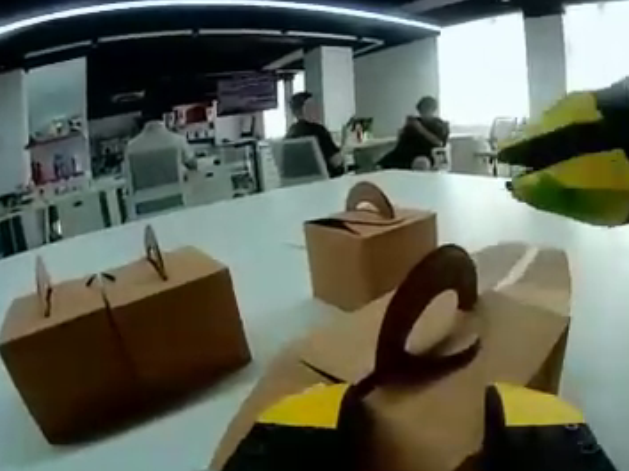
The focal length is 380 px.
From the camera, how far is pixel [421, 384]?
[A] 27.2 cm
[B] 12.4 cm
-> [B] 12.4 cm
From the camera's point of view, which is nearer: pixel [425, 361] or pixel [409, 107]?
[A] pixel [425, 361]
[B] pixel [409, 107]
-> [A] pixel [425, 361]
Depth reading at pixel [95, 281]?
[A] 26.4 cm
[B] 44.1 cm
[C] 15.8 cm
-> [A] 26.4 cm
